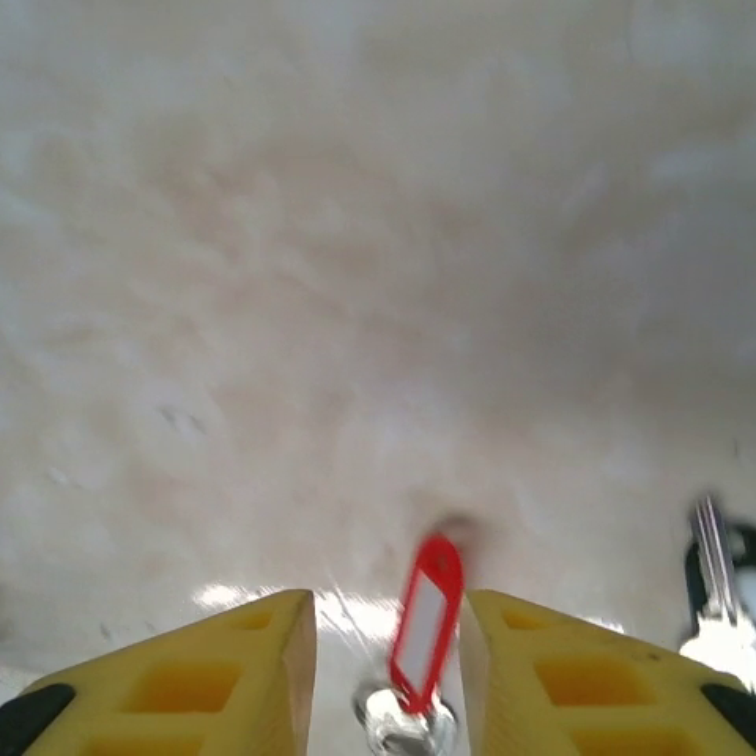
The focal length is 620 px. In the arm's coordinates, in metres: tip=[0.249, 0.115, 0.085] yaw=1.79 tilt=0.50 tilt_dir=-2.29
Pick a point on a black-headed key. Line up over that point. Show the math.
Black-headed key: at (734, 604)
Spot straight below the gripper: (473, 501)
Offset right in the image ~ 0.065 m
Offset up in the image ~ -0.021 m
Image right, in the arm's axes = (cos(yaw), sin(yaw)) = (cos(1.79), sin(1.79)) = (-0.217, 0.976)
Image up, in the arm's axes = (-sin(yaw), cos(yaw)) = (-0.976, -0.217)
Move = offset right * image right + offset up * image up = 0.065 * (-0.217, 0.976) + (-0.021) * (-0.976, -0.217) = (0.006, 0.068) m
Target = tip + move = (0.249, 0.115) + (0.006, 0.068) = (0.255, 0.183) m
Distance to move = sqrt(0.006**2 + 0.068**2) = 0.068 m
Lined up already (within 0.02 m)? 0.068 >= 0.02, so no
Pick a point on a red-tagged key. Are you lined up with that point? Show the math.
Red-tagged key: at (426, 618)
Spot straight below the gripper: (473, 501)
Offset right in the image ~ -0.011 m
Offset up in the image ~ -0.031 m
Image right, in the arm's axes = (cos(yaw), sin(yaw)) = (cos(1.79), sin(1.79)) = (-0.217, 0.976)
Image up, in the arm's axes = (-sin(yaw), cos(yaw)) = (-0.976, -0.217)
Move = offset right * image right + offset up * image up = -0.011 * (-0.217, 0.976) + (-0.031) * (-0.976, -0.217) = (0.033, -0.004) m
Target = tip + move = (0.249, 0.115) + (0.033, -0.004) = (0.282, 0.111) m
Distance to move = sqrt(0.033**2 + (-0.004)**2) = 0.033 m
Lined up (within 0.02 m)? 0.033 >= 0.02, so no
